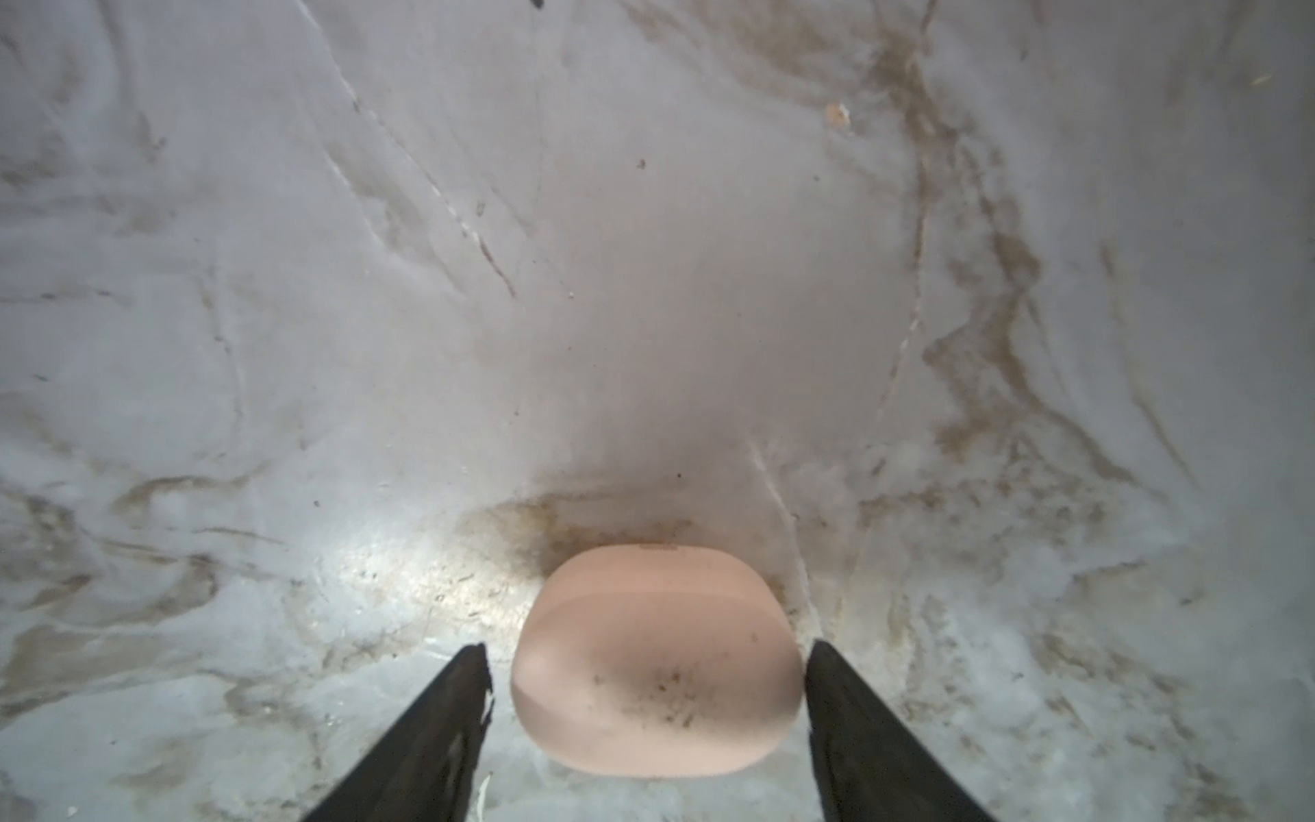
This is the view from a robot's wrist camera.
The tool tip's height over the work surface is 2 centimetres.
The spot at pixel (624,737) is 3 centimetres above the work surface.
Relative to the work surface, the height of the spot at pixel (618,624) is 3 centimetres.
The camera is 10 centimetres above the work surface.
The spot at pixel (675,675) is 3 centimetres above the work surface.
